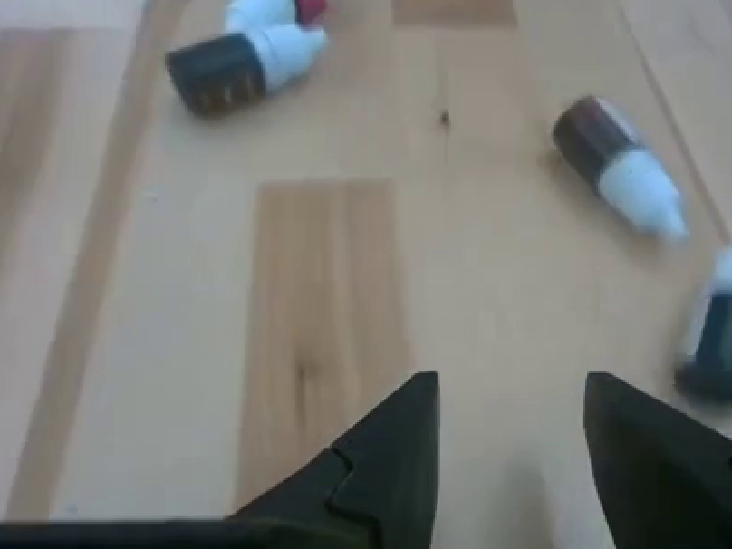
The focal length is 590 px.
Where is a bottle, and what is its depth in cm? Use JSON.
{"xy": [606, 153], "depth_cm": 16.2}
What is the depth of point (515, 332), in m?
0.146
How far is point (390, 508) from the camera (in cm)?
6.5
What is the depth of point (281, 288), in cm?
14.7
